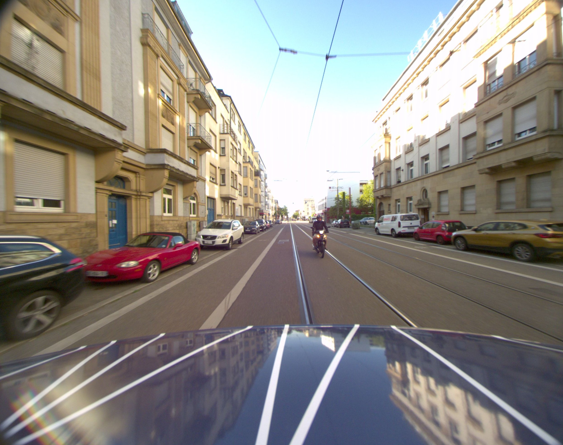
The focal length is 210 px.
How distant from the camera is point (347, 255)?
929cm

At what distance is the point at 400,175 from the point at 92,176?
1044 inches

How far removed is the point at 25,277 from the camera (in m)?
3.03

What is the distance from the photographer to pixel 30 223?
5.93 m

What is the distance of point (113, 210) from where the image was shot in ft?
32.7

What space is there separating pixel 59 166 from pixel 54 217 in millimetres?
1681

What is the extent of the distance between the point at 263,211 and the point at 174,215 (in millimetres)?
37881

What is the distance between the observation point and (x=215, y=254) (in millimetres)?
10736

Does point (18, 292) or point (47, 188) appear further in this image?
point (47, 188)

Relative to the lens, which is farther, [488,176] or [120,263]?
[488,176]

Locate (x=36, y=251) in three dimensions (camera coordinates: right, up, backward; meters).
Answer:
(-3.75, -0.44, -3.30)

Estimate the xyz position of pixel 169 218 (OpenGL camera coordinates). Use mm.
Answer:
(-6653, 243, -12589)

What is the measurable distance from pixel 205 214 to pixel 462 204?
20282 millimetres

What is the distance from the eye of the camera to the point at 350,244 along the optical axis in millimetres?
13058

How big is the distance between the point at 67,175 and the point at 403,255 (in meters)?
13.0

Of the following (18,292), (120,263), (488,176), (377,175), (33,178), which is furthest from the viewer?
(377,175)

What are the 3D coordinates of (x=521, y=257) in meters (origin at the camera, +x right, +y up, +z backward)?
(8.84, -1.28, -7.36)

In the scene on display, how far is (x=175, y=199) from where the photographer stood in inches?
526

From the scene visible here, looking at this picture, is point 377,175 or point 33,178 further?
point 377,175

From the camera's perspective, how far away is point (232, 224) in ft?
41.1

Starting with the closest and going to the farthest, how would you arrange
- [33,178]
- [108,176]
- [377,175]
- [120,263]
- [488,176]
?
[120,263]
[33,178]
[108,176]
[488,176]
[377,175]

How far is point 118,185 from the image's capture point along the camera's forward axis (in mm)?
10057

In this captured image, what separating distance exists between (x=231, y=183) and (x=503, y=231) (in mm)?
21174
